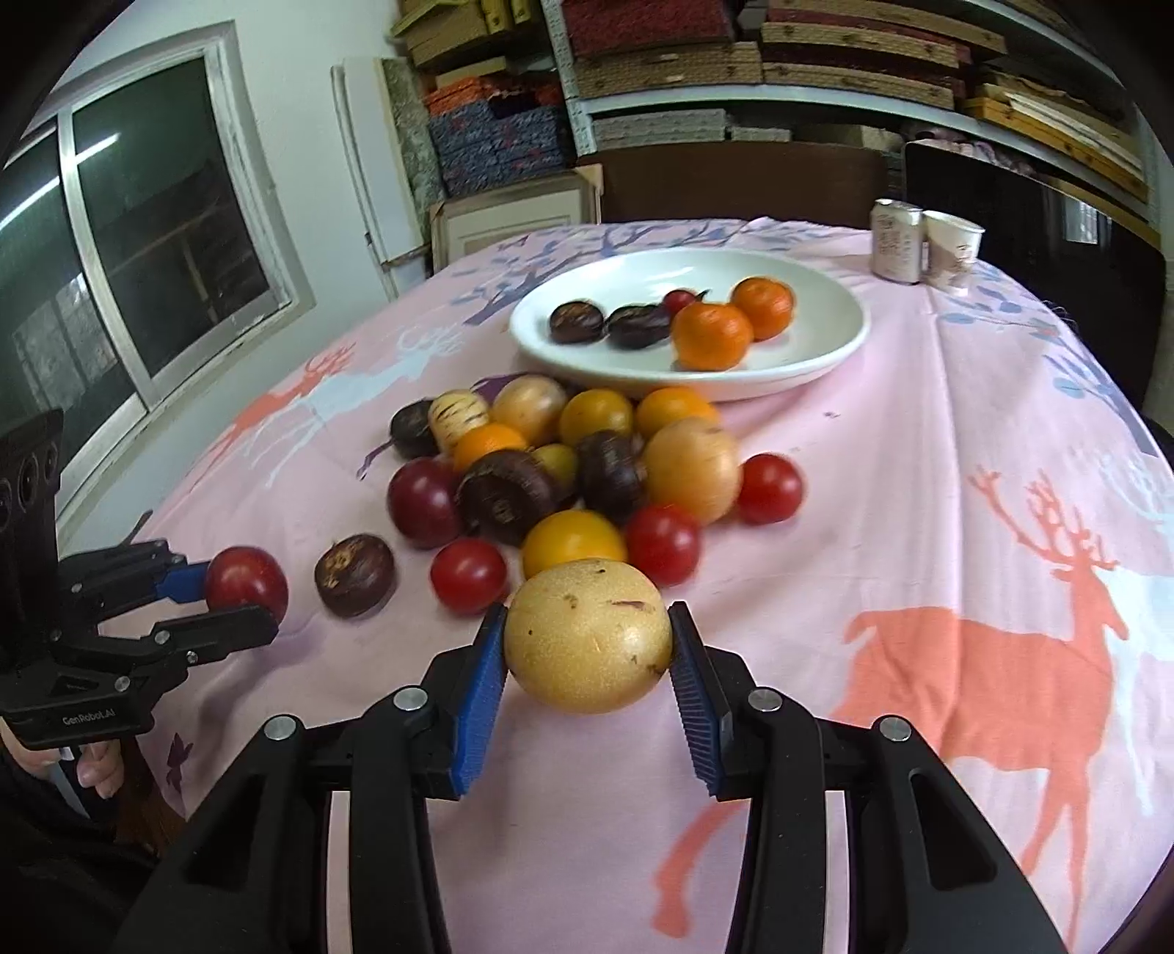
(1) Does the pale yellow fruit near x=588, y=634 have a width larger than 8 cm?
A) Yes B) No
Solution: B
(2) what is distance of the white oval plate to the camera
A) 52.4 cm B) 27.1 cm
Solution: B
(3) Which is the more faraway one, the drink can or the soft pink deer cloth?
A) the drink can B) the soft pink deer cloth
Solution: A
